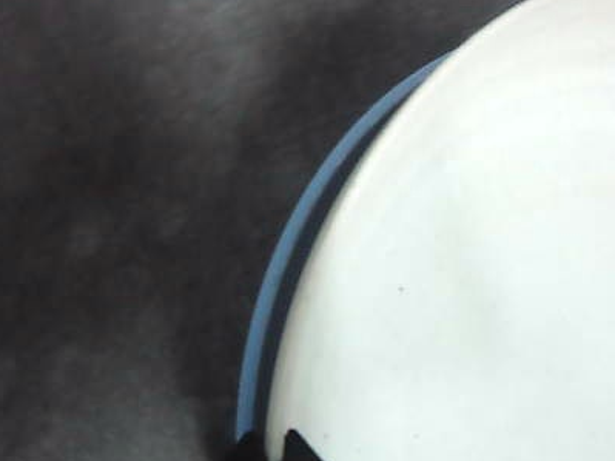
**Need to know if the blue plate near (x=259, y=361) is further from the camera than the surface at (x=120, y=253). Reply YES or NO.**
NO

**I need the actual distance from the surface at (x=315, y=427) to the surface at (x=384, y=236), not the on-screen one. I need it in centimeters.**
4 centimeters

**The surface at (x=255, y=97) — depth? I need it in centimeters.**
18 centimeters

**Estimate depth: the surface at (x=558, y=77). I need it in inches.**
6 inches

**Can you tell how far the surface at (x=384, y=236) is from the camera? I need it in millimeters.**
143 millimeters

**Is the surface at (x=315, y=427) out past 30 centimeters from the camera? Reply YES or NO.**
NO

